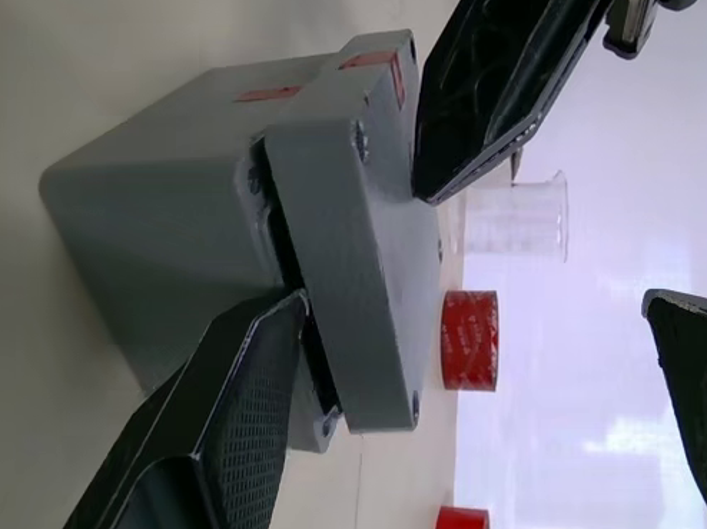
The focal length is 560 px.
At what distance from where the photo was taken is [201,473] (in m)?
0.061

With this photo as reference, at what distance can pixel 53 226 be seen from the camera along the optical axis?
0.104 metres

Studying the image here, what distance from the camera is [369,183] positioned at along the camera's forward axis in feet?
0.317

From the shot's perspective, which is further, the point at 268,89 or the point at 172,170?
the point at 268,89

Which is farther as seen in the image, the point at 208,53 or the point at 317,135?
the point at 208,53

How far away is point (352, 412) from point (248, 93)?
7.3cm

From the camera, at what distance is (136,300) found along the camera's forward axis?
0.356 feet

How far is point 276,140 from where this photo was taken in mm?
91

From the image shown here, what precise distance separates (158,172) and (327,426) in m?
0.062

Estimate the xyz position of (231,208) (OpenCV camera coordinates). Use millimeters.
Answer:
(-20, -9, 93)

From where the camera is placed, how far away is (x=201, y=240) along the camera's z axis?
9.8 cm

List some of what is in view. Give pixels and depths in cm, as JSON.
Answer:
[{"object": "box", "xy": [169, 239], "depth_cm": 9.9}]

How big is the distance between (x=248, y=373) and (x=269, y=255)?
0.029 metres

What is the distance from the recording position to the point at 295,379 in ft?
0.335

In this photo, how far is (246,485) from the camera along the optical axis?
0.239ft

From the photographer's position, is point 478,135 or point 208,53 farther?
point 208,53

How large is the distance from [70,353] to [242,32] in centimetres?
11.4

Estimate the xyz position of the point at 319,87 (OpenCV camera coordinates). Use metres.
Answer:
(-0.006, -0.034, 0.110)
